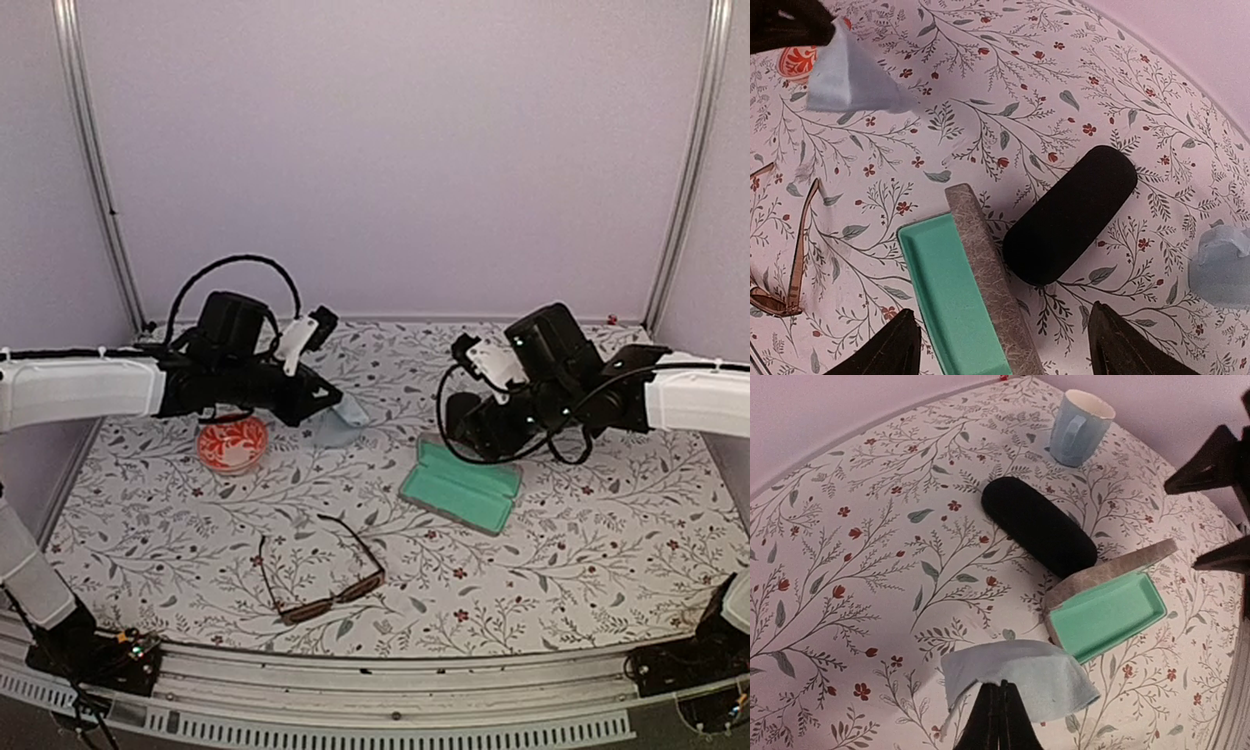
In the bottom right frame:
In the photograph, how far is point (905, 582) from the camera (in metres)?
0.265

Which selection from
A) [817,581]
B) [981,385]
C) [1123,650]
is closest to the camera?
[817,581]

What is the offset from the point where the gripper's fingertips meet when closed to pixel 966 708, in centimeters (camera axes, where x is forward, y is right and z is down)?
(12.1, -2.9, 8.4)

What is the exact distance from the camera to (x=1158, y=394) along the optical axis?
46.4cm

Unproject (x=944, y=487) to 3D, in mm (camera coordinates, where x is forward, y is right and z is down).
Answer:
(339, -70, -95)

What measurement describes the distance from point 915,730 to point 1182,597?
1.257ft

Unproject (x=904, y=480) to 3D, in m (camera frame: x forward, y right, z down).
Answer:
(0.334, -0.125, -0.106)

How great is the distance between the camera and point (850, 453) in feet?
1.129

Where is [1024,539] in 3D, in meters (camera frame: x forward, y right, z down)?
(0.295, 0.030, -0.022)

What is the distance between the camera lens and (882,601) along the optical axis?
250 mm

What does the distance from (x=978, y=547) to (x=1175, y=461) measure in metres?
0.569

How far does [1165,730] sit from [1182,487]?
0.270 m

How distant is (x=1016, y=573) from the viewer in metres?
0.295

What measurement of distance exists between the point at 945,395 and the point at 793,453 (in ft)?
1.037

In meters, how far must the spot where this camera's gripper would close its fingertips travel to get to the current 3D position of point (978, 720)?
0.027

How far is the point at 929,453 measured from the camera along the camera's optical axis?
36.9cm

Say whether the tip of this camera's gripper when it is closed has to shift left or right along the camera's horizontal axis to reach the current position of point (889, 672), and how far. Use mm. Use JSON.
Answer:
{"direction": "left", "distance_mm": 100}

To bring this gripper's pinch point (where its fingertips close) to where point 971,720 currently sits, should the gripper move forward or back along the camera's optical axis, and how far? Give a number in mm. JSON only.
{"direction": "back", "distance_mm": 25}

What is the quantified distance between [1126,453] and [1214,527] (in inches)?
9.93

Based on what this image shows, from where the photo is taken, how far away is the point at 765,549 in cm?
24.4

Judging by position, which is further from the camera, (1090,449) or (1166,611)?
(1090,449)

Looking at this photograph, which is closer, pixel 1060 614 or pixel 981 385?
pixel 1060 614

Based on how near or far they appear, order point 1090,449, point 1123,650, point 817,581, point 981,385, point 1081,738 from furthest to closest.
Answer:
point 981,385
point 1090,449
point 1123,650
point 817,581
point 1081,738

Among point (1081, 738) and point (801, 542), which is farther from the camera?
point (801, 542)

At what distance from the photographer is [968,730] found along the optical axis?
0.063 m

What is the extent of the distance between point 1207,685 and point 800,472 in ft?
2.181

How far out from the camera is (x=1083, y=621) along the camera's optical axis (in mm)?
278
